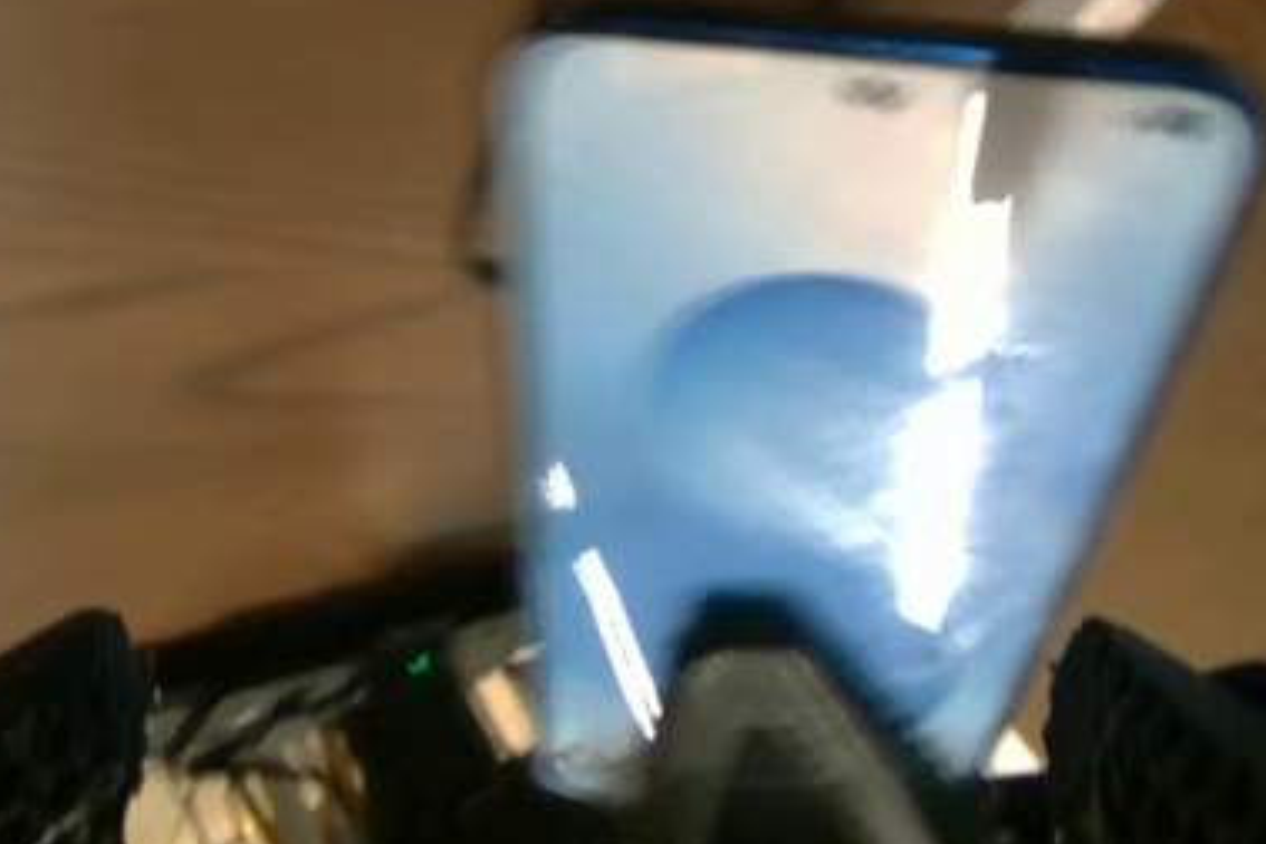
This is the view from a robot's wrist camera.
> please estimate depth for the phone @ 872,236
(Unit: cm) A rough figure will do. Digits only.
11
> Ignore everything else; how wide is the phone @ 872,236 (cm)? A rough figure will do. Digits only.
8
